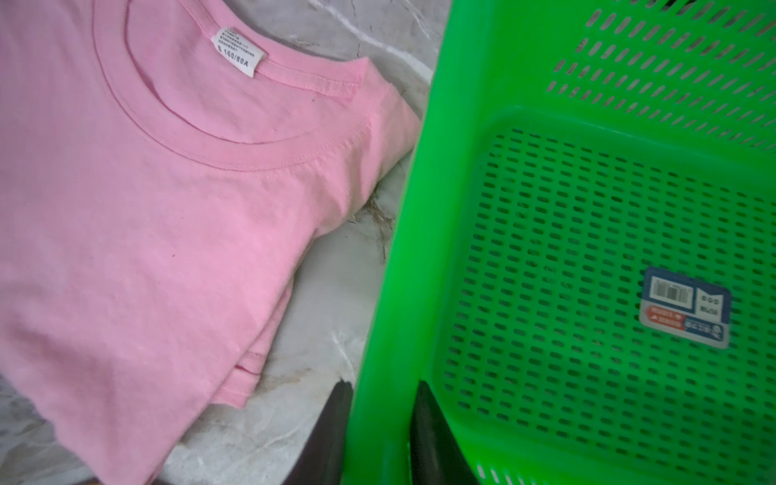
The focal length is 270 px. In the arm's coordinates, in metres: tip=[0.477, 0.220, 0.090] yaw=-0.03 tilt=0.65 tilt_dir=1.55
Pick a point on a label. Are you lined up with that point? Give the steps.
Label: at (684, 312)
Going straight down, the gripper lands at: (384, 396)
Error right in the image ≈ 0.184 m
Error up in the image ≈ 0.026 m
Image right, in the arm's axes = (cos(yaw), sin(yaw)) = (cos(-0.03), sin(-0.03)) = (1.000, -0.030)
Image up, in the arm's axes = (-sin(yaw), cos(yaw)) = (0.030, 1.000)
Move = error right × image right + error up × image up = 0.184 × (1.000, -0.030) + 0.026 × (0.030, 1.000) = (0.185, 0.020) m
New position = tip + move = (0.477, 0.220) + (0.185, 0.020) = (0.662, 0.240) m
Length of the move = √(0.185² + 0.020²) = 0.186 m
Lined up (within 0.02 m)? 0.186 ≥ 0.02, so no
